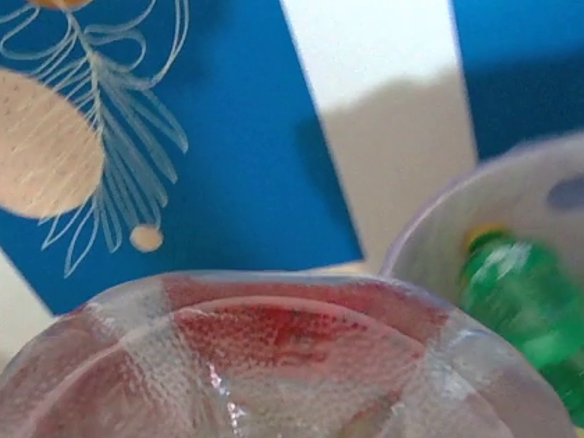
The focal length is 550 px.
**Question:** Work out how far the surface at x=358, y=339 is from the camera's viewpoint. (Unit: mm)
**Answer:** approx. 71 millimeters

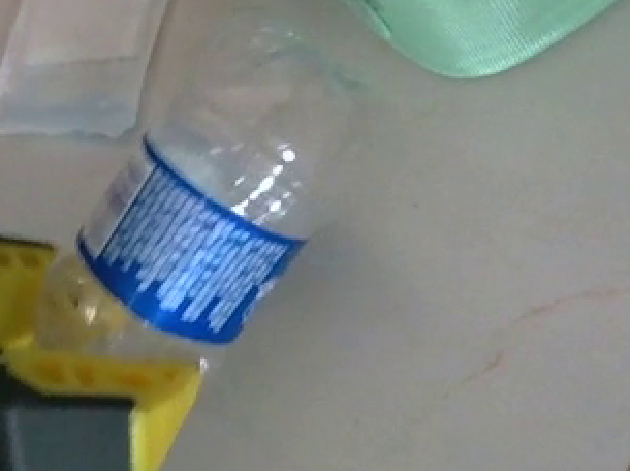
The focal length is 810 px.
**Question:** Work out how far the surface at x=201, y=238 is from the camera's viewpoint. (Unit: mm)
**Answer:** approx. 218 millimeters

